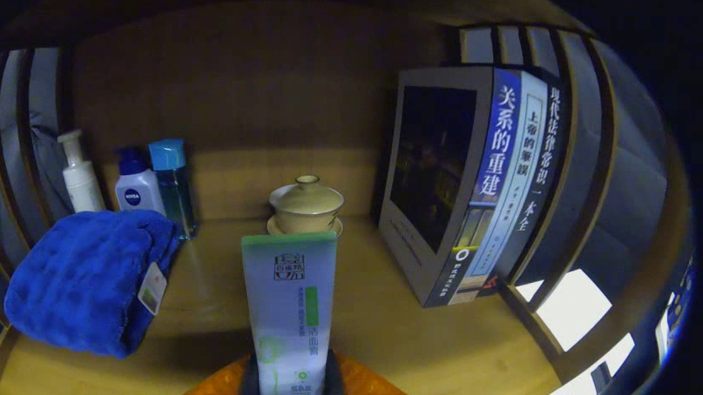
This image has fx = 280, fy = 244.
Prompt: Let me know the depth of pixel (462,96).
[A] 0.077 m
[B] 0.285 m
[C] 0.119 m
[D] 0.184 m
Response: [B]

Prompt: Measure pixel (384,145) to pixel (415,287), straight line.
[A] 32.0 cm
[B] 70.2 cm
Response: [A]

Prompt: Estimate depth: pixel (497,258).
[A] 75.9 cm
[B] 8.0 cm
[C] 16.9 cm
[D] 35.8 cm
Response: [D]

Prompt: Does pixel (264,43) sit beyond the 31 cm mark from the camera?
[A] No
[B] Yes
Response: [B]

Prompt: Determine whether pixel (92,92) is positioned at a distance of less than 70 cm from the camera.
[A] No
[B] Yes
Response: [B]

